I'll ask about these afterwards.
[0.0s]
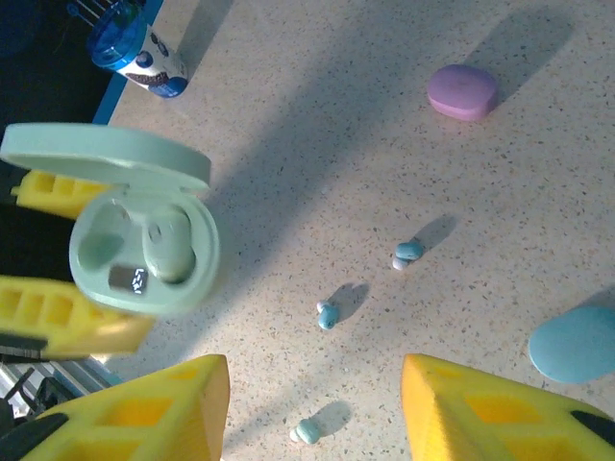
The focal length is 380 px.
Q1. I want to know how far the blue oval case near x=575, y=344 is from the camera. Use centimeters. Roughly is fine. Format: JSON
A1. {"estimate_cm": 23}

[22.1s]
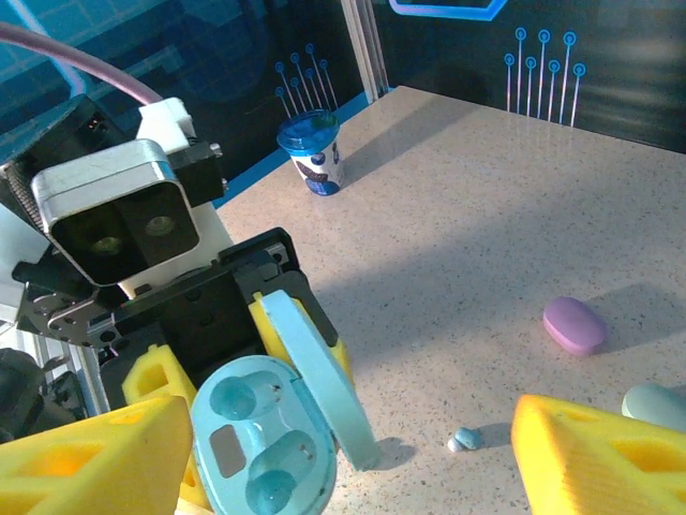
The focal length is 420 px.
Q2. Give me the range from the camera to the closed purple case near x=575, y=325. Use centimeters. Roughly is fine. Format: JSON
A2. {"estimate_cm": 39}

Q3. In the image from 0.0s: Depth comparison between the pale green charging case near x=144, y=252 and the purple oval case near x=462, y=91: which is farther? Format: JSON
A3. {"estimate": "purple oval case"}

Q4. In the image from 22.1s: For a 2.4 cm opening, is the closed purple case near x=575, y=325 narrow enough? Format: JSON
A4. {"estimate": false}

